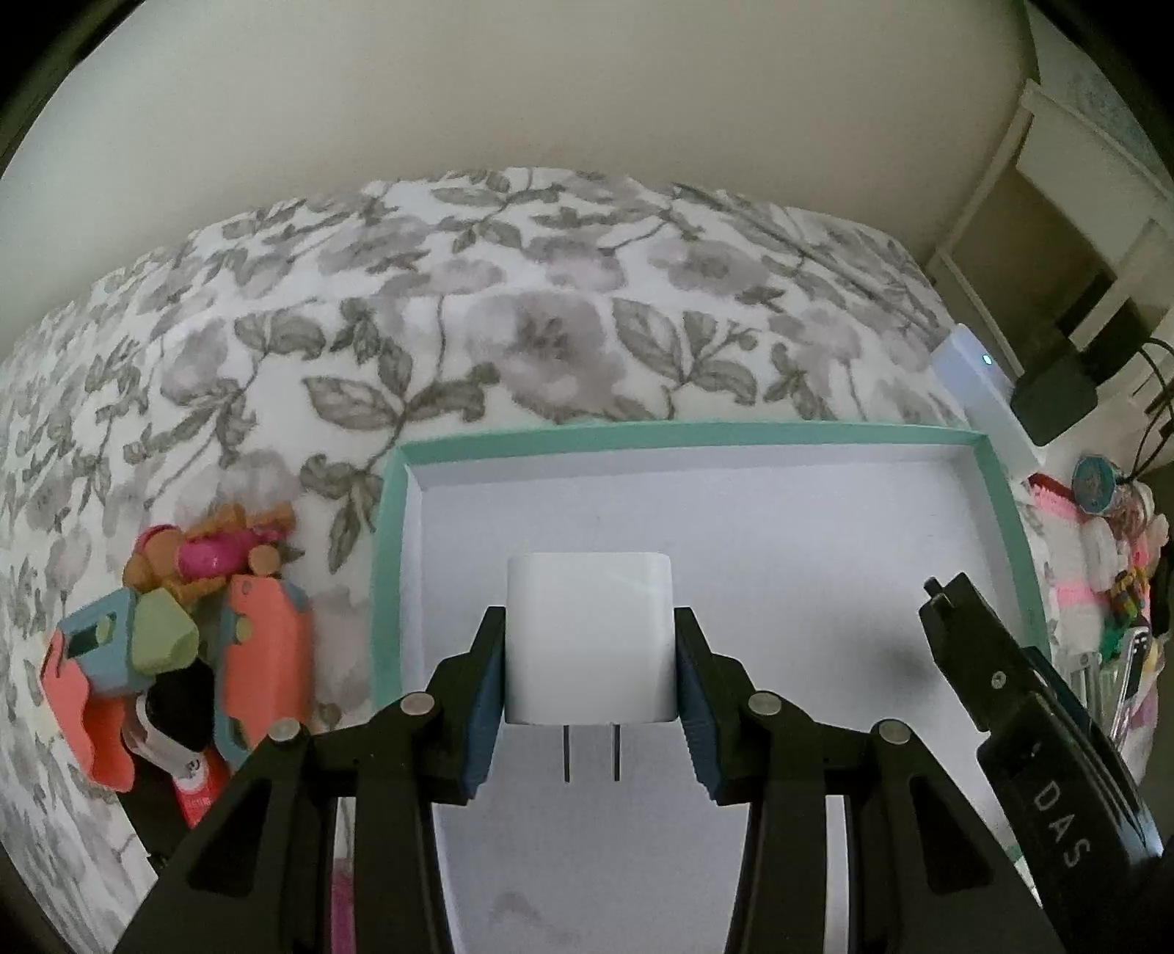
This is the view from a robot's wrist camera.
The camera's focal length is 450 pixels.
Camera-frame coordinates of the white plug adapter (x right, y up, z backward), in centimetres?
0.1, -2.9, -9.7

